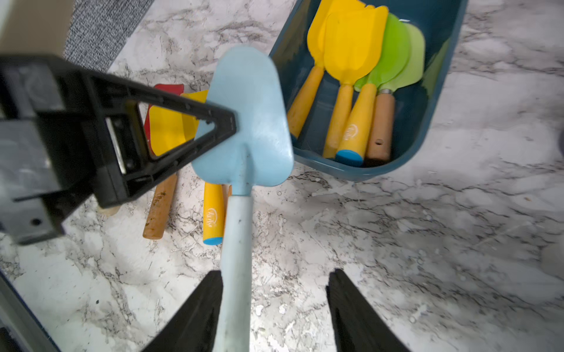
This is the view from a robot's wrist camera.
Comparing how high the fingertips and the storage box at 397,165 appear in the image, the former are lower.
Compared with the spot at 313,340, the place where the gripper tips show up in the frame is higher.
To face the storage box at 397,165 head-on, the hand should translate 9.5 centimeters to the right and 2.3 centimeters up.
